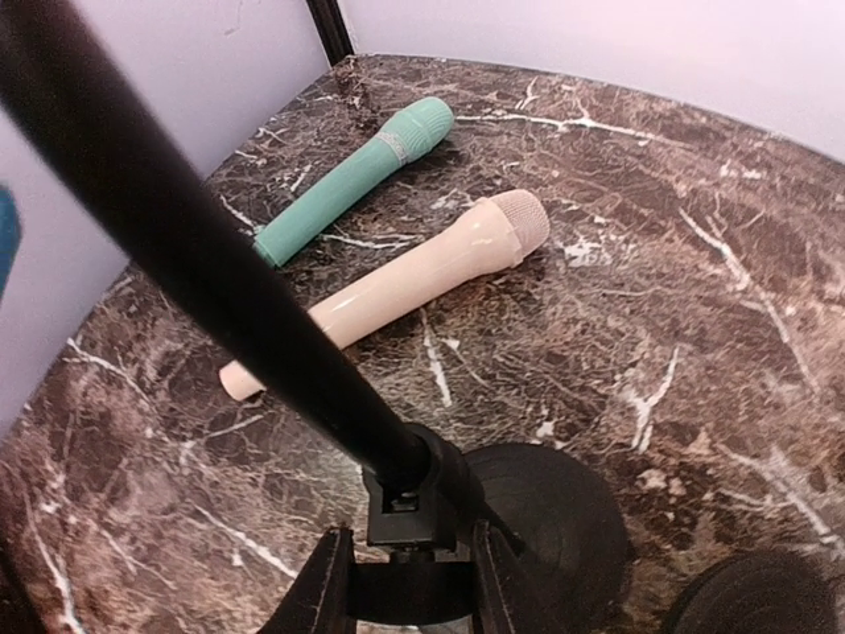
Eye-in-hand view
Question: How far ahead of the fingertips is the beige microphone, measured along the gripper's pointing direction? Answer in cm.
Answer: 20.1

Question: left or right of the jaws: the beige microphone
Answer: right

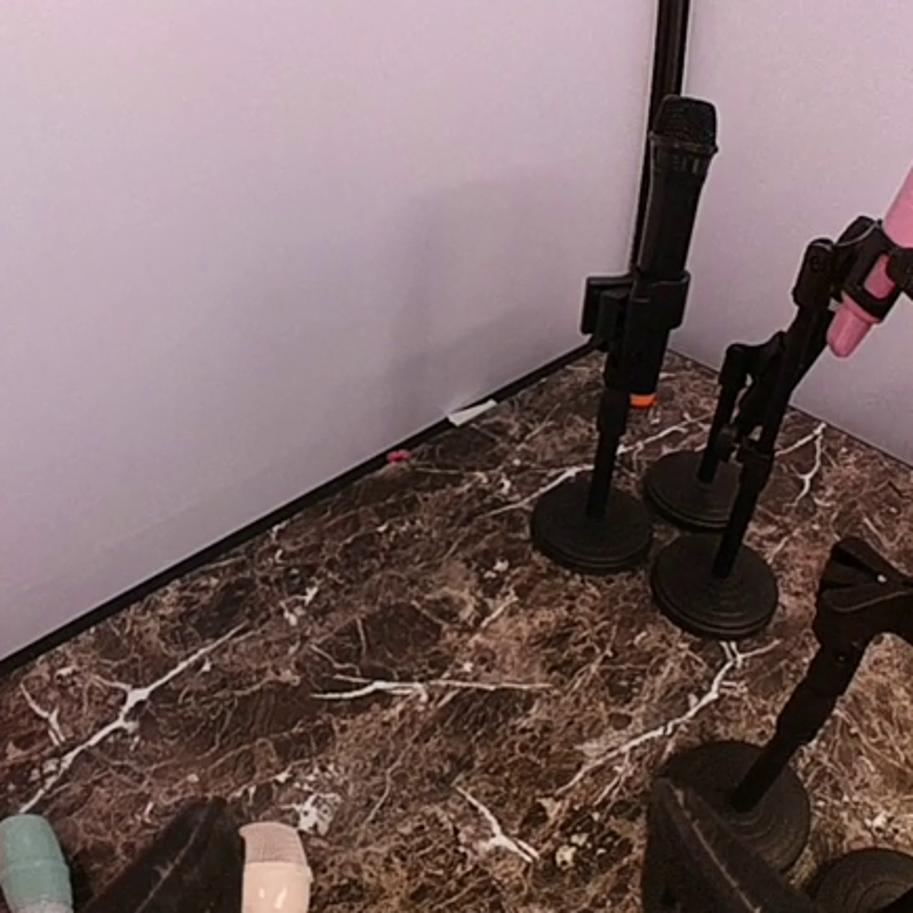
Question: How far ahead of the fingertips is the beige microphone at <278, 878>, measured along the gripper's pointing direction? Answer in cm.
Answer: 15.1

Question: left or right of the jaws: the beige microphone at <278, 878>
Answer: left

